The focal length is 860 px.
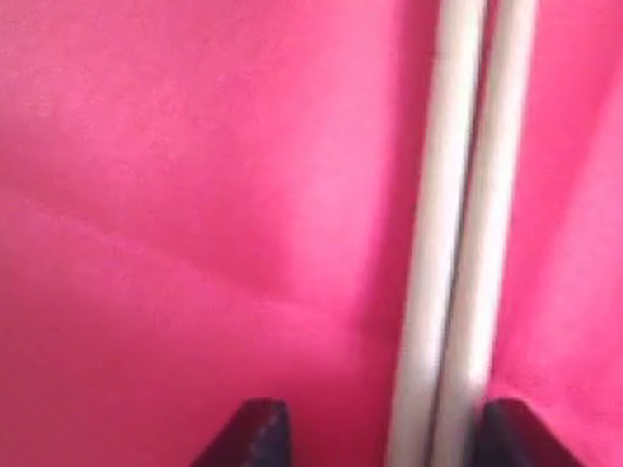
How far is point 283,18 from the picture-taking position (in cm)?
12.9

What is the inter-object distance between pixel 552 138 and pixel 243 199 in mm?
46

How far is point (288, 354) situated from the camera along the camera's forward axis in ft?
0.420

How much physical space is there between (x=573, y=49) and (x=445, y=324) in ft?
0.143

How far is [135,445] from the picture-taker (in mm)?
133

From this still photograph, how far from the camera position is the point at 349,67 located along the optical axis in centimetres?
12.7

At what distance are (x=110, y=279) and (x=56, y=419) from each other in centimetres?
2.3

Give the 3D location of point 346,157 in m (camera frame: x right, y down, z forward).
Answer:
(0.005, -0.011, 0.127)

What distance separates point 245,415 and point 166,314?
0.028 m

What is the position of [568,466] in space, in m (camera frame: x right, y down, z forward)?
(0.029, 0.026, 0.094)

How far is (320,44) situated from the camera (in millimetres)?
128

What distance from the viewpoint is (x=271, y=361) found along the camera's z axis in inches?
5.07

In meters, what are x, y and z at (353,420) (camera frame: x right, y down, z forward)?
(0.006, 0.027, 0.126)

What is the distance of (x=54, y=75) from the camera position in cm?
13.6

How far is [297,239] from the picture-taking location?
12.8 centimetres

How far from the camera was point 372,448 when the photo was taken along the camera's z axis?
0.125 meters

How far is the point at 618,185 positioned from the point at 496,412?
0.122 feet

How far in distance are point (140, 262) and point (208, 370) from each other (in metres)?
0.019
